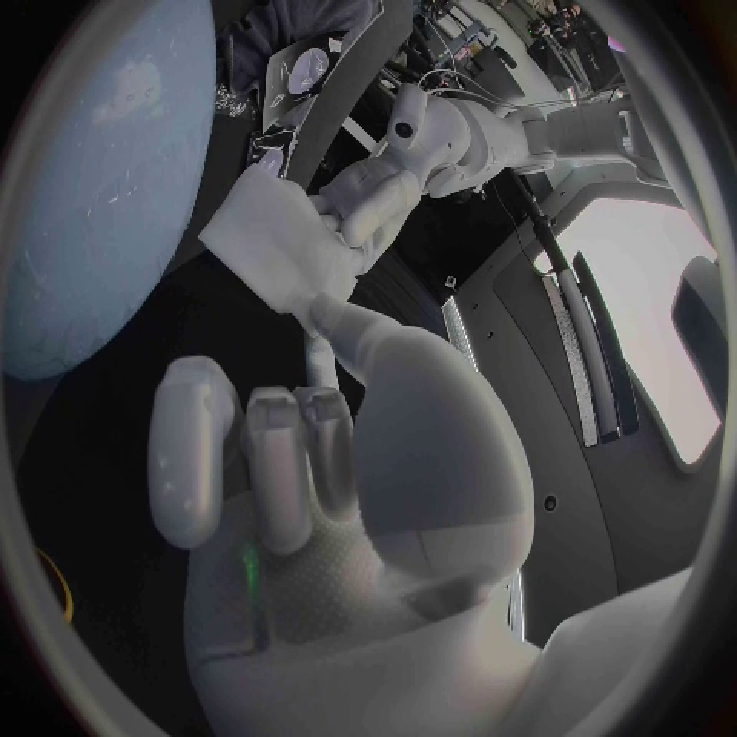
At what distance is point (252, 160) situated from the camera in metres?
0.266

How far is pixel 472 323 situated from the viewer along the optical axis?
2252 mm

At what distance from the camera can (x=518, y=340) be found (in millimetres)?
1586

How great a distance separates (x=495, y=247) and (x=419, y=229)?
1.040 m

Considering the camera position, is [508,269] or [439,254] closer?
[508,269]

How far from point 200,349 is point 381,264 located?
1702 mm

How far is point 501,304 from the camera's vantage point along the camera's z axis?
1.906 metres

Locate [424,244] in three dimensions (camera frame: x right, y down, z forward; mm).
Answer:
(804, -1298, 2457)

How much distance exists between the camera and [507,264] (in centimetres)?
196.9

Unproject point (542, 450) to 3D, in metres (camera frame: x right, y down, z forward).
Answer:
(1.249, 0.458, 1.073)

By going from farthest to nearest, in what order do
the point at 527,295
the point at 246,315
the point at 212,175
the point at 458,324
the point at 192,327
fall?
the point at 458,324
the point at 527,295
the point at 246,315
the point at 192,327
the point at 212,175

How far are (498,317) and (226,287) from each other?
2.329 meters

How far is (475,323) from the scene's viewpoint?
2207mm

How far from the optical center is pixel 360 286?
1431 millimetres

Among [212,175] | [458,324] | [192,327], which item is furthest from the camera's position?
[458,324]

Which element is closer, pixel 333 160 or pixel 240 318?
pixel 240 318

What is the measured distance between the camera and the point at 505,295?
1.878 meters

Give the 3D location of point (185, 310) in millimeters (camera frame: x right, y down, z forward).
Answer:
(-622, -162, 554)

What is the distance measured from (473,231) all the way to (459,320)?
957 mm

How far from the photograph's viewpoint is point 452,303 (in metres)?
2.761

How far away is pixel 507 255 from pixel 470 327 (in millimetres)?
884

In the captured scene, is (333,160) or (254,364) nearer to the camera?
(254,364)

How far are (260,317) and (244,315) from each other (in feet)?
0.217
